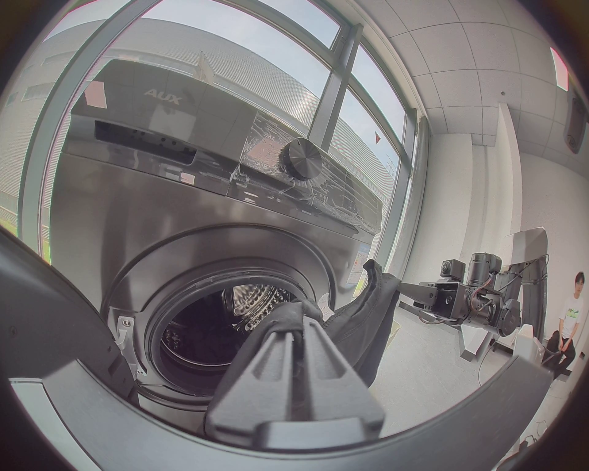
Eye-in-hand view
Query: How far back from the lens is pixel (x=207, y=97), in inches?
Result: 5.0 inches
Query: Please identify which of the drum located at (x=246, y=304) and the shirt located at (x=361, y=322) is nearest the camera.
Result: the shirt
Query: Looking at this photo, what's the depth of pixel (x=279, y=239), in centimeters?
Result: 23.3 centimeters
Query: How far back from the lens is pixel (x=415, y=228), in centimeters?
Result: 185.9 centimeters
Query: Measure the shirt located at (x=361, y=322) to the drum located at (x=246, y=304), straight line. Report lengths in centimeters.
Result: 53.3 centimeters
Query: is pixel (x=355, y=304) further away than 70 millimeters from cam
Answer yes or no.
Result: yes
